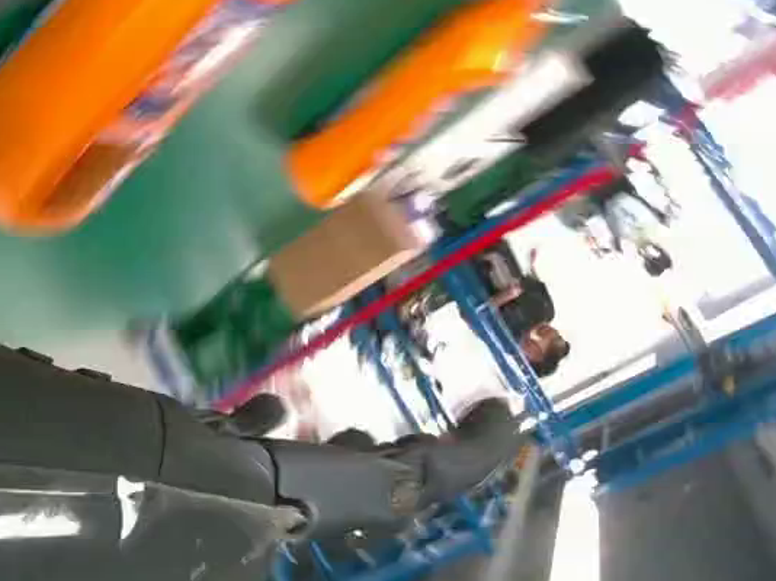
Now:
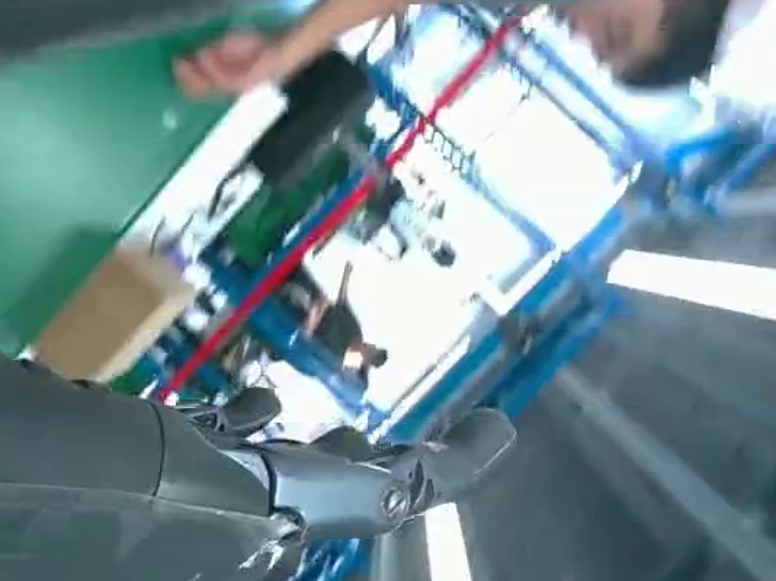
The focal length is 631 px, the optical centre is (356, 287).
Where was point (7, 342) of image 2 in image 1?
[246, 255]
